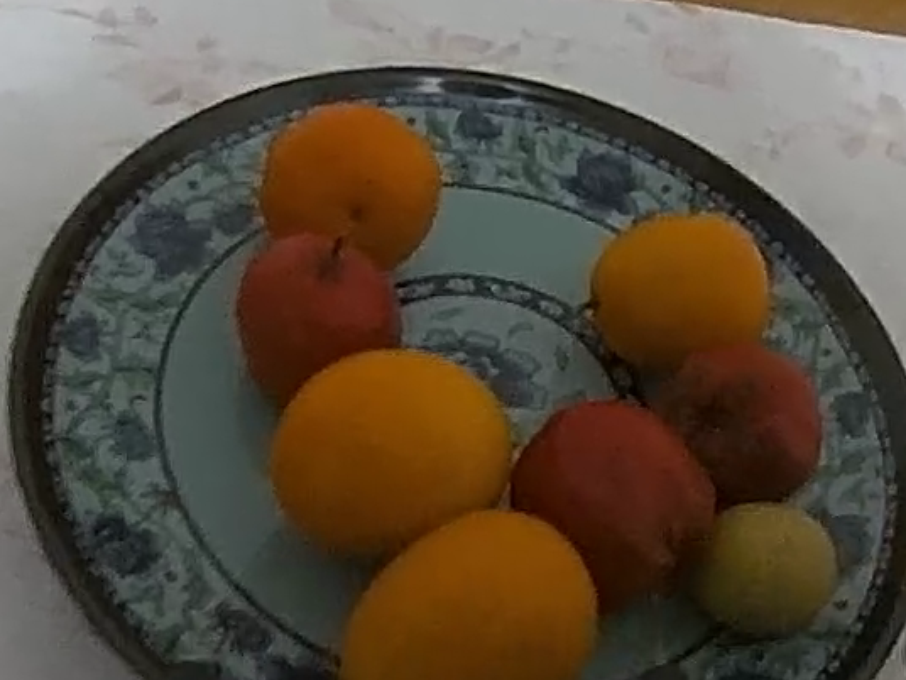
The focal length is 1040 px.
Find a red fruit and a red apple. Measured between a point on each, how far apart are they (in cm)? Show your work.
Red fruit: pixel (602, 471), depth ≈ 16.0 cm
Red apple: pixel (742, 410), depth ≈ 17.2 cm
Difference across the image ≈ 2.9 cm
Depth difference = 17.2 - 16.0 = 1.2 cm
Total distance = √(difference across the image² + depth difference²) = √(2.9² + 1.2²) = 3.1 cm
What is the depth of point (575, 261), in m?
0.227
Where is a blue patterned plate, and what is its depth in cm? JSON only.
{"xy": [142, 425], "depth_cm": 18.2}
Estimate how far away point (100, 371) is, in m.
0.183
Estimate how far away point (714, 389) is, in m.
0.175
